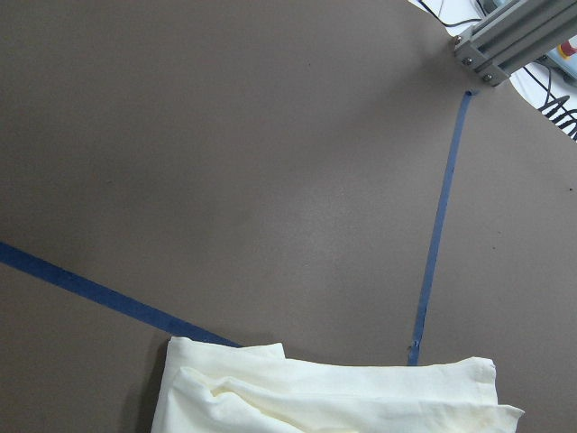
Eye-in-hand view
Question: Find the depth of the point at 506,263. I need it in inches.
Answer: 16.6

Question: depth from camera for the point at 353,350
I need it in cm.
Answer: 31.5

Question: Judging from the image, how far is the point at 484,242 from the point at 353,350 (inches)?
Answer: 7.5

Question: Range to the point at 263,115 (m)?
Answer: 0.334

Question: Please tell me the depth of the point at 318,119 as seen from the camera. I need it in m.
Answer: 0.359

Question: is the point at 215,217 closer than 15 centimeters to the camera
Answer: No.

